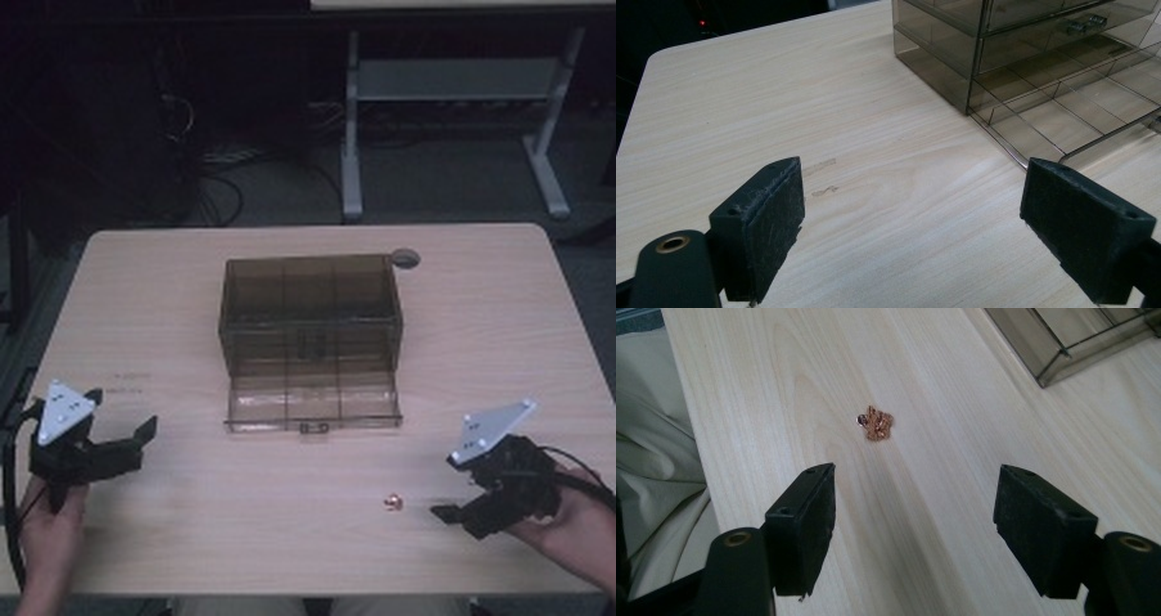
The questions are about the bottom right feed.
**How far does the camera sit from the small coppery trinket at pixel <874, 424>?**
16.1cm

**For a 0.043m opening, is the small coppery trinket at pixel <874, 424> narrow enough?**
yep

